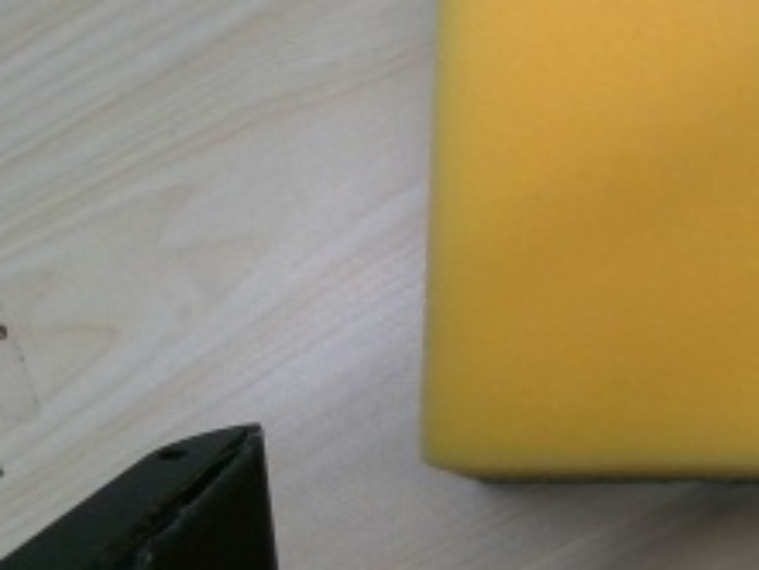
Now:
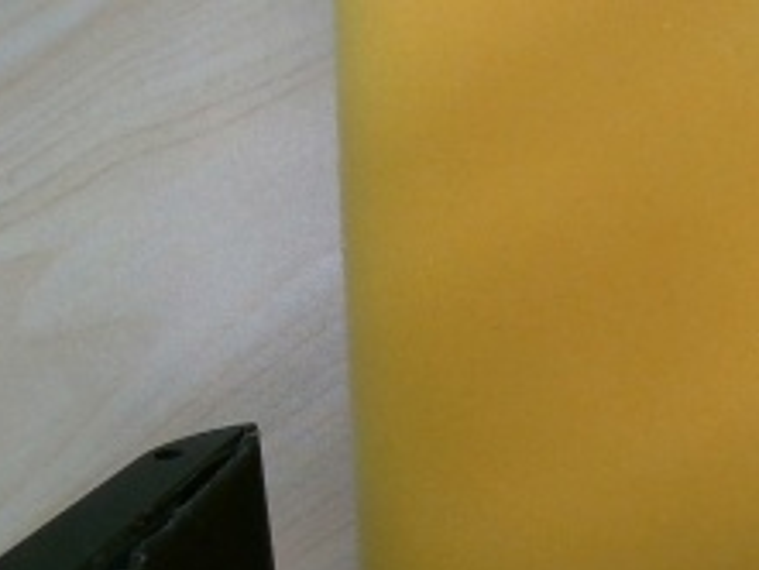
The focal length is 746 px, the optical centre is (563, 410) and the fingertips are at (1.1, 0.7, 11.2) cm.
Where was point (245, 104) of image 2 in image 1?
[357, 81]
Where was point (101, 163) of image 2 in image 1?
[242, 121]
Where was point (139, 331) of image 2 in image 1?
[256, 244]
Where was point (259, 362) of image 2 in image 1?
[348, 269]
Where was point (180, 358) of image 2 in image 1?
[286, 265]
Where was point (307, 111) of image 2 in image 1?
[404, 87]
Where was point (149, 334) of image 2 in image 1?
[263, 247]
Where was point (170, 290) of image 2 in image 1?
[283, 214]
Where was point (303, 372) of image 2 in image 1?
[384, 277]
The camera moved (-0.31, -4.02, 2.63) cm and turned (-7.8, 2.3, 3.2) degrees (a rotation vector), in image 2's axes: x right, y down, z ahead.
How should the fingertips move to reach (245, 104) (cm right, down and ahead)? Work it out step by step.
Match in image 1: (357, 81)
Lens distortion: small
Without the rotation = (357, 81) rotated by (7.8, -2.3, -3.2) degrees = (285, -40)
Parallax in y = -40 - 104 = -144 px
Pixels from centre = -40 - 410 = -450 px
Depth = (focal length × move down - pixels from centre × move ahead) / parallax = (746 × (-4.02) - (-450) × 2.63) / (-144) = (-2998.92 - (-1183.5)) / (-144) = -1815.42 / (-144) = 12.6 cm
Right of the camera = (x - centre x) × depth / focal length = (245 - 563) × 12.6 / 746 = -5.4 cm
Down from the camera = (y - centre y) × depth / focal length = (104 - 410) × 12.6 / 746 = -5.2 cm
Offset = (right, down, depth) - fingertips = (-5.4, -5.2, 12.6) - (1.1, 0.7, 11.2) = (-6.5, -5.9, 1.4) cm
Between the fingers? no
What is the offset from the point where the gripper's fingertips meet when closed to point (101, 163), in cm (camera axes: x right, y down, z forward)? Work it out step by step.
Match in image 1: (242, 121)
Lens distortion: small
Without the rotation = (242, 121) rotated by (7.8, -2.3, -3.2) degrees = (163, 11)
Parallax in y = 11 - 163 = -152 px
Pixels from centre = 11 - 410 = -399 px
Depth = (focal length × move down - pixels from centre × move ahead) / parallax = (746 × (-4.02) - (-399) × 2.63) / (-152) = (-2998.92 - (-1049.37)) / (-152) = -1949.55 / (-152) = 12.8 cm
Right of the camera = (x - centre x) × depth / focal length = (101 - 563) × 12.8 / 746 = -7.9 cm
Down from the camera = (y - centre y) × depth / focal length = (163 - 410) × 12.8 / 746 = -4.2 cm
Offset = (right, down, depth) - fingertips = (-7.9, -4.2, 12.8) - (1.1, 0.7, 11.2) = (-9.0, -4.9, 1.6) cm
Between the fingers? no
